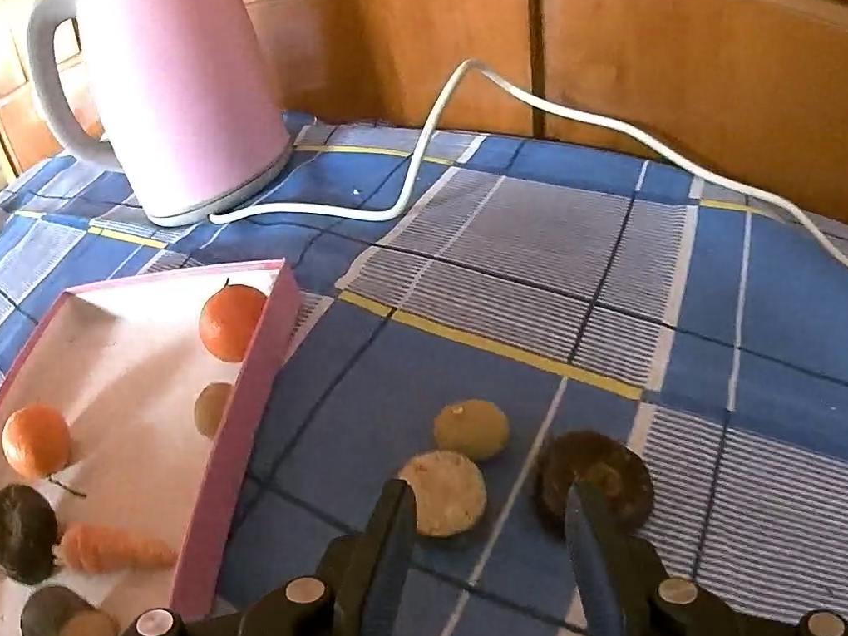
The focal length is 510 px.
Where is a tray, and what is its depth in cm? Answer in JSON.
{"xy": [115, 356], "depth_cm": 24.7}
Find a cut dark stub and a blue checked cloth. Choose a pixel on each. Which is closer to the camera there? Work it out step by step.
Cut dark stub: pixel (585, 457), depth ≈ 18.0 cm
Blue checked cloth: pixel (673, 314), depth ≈ 25.4 cm
Depths: 18.0 < 25.4
Closer: cut dark stub
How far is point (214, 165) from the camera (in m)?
0.321
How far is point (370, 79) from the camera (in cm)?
41.8
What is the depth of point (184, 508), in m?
0.181
